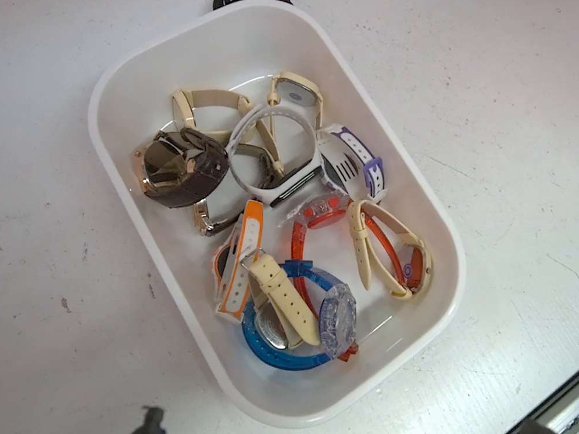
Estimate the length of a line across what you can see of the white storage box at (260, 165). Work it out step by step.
True size ≈ 24.5 cm
Endpoints: (185, 27), (378, 382)
Size in pixels = sqrt((378 - 185)^2 + (382 - 27)^2) = 404 px
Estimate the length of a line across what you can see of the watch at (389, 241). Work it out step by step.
True size ≈ 6.1 cm
Endpoints: (382, 207), (402, 298)
Size in pixels = sqrt((402 - 382)^2 + (298 - 207)^2) = 93 px
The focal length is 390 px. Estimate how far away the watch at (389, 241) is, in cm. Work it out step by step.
Depth = focal length * true size / size in pixels = 390 * 6.1 / 93 = 25.6 cm
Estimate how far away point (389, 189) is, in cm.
28.0
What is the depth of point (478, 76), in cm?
35.1
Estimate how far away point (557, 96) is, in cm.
35.7
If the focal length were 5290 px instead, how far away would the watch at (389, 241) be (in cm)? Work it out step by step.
Depth = focal length * true size / size in pixels = 5290 * 6.1 / 93 = 347.0 cm
